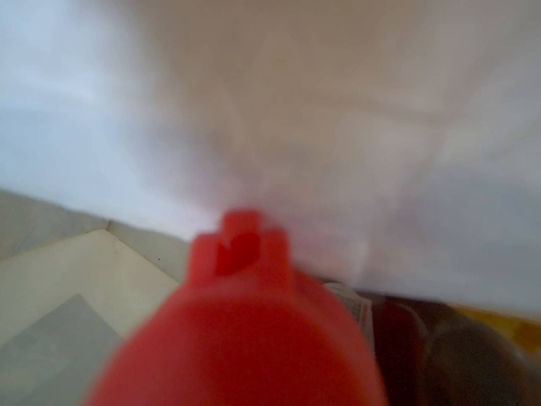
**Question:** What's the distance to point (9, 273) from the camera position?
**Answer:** Approximately 134 mm.

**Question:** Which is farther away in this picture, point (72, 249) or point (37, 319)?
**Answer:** Point (72, 249).

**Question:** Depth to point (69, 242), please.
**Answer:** 169 mm.

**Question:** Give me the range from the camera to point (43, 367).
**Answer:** 117 mm.

